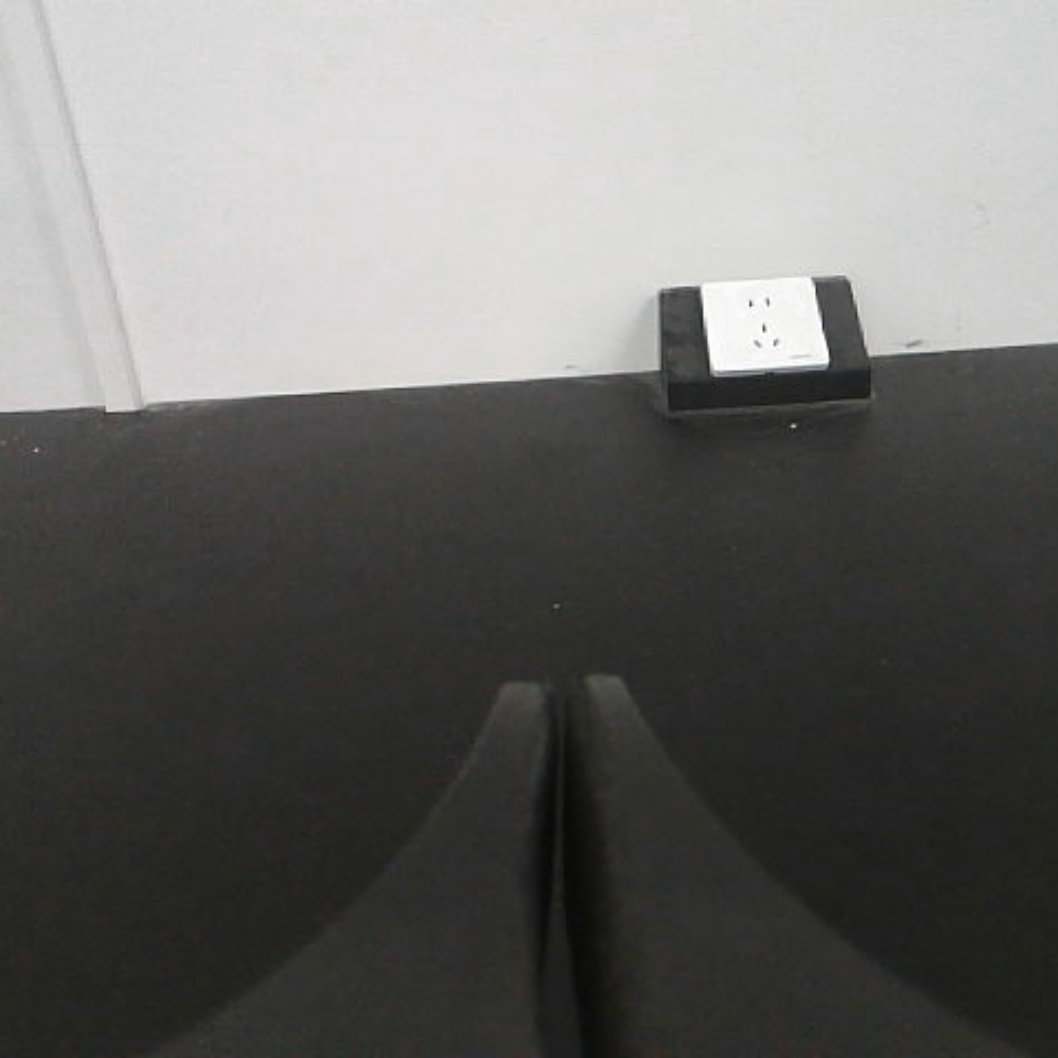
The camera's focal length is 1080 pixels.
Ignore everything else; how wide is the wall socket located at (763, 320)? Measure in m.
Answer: 0.084
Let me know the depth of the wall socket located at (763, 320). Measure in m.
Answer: 0.801
